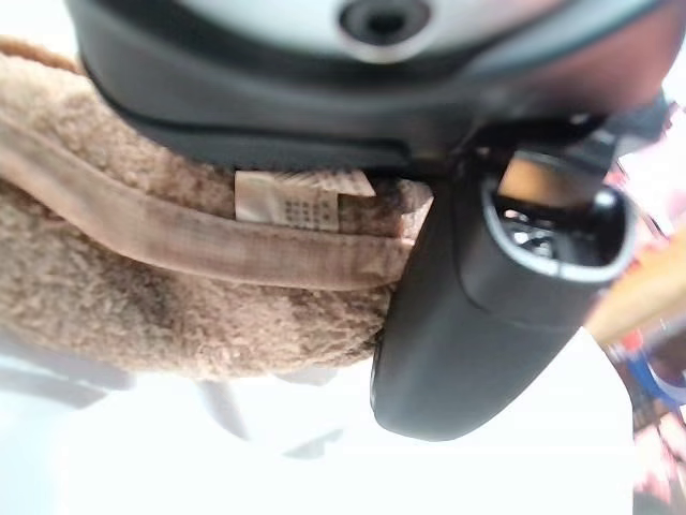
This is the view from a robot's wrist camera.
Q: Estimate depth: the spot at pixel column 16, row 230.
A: 2.9 inches.
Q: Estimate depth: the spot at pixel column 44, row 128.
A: 2.7 inches.
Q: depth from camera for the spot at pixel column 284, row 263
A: 2.9 inches.
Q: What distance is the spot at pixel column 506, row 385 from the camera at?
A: 2.8 inches.
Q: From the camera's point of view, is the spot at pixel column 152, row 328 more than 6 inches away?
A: No.
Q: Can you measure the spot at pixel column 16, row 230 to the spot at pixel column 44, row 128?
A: 1.0 inches.
